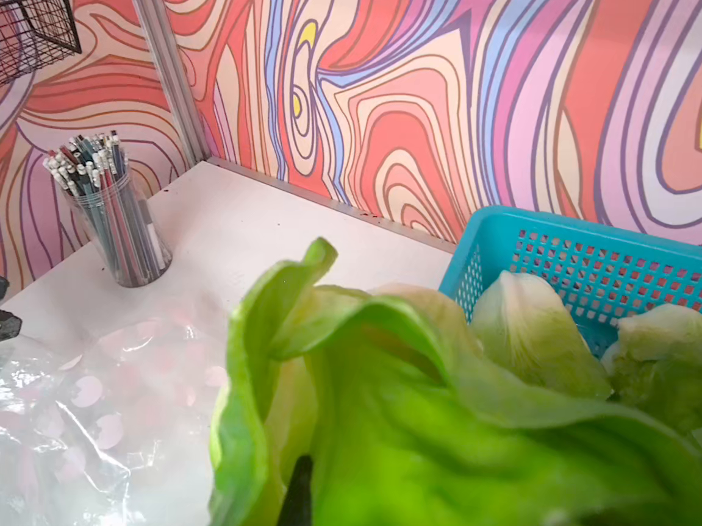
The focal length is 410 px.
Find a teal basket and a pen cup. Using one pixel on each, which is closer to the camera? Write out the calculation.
Teal basket: pixel (616, 271), depth ≈ 41.1 cm
Pen cup: pixel (111, 210), depth ≈ 50.5 cm
Depths: 41.1 < 50.5
Answer: teal basket
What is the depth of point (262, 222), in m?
0.65
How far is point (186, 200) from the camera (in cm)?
71.7
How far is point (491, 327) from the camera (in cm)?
38.3
